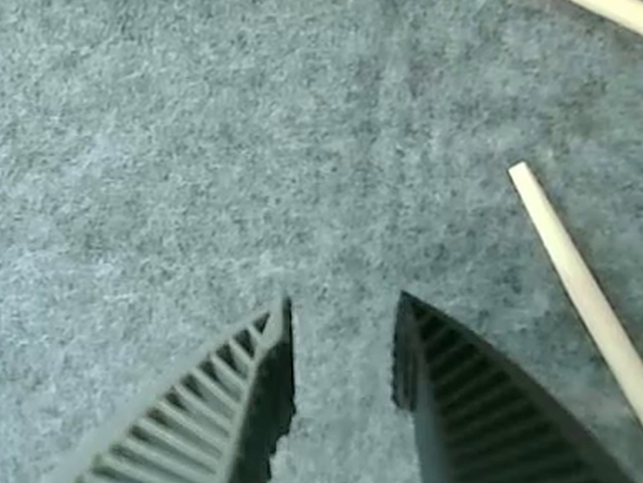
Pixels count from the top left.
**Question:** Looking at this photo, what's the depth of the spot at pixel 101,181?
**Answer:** 18.1 cm

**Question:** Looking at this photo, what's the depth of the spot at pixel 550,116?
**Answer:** 15.4 cm

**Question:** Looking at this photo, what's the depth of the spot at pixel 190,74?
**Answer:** 17.8 cm

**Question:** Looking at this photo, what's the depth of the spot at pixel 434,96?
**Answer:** 16.1 cm

